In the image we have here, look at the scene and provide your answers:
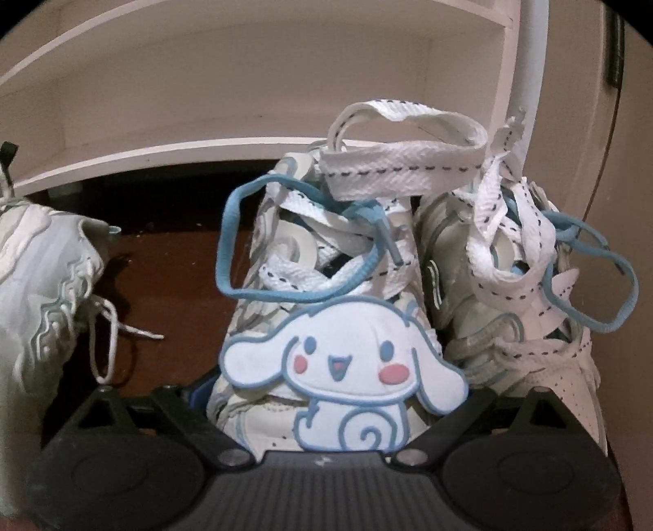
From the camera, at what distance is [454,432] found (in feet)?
0.210

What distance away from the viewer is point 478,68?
0.682 feet

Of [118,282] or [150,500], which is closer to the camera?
[150,500]

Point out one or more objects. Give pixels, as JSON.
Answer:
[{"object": "cartoon-patch sneaker", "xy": [327, 294]}]

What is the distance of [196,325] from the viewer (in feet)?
0.606

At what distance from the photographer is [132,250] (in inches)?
9.62

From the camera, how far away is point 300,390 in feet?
0.264

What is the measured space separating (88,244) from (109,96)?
0.334 m

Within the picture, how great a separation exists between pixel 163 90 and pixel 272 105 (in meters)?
0.163

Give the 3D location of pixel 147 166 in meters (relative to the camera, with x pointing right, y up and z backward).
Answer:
(-0.154, 0.112, -0.215)

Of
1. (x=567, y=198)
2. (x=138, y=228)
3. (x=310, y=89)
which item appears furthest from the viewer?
(x=310, y=89)

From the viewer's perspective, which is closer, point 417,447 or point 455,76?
point 417,447

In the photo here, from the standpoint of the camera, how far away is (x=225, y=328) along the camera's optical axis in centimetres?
18.5

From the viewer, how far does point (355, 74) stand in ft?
1.053

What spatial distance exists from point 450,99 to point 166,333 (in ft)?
1.193

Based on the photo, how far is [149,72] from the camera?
286mm

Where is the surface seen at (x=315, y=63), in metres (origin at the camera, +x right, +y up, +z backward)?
(-0.013, 0.299, -0.310)

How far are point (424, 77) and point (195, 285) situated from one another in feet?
1.247
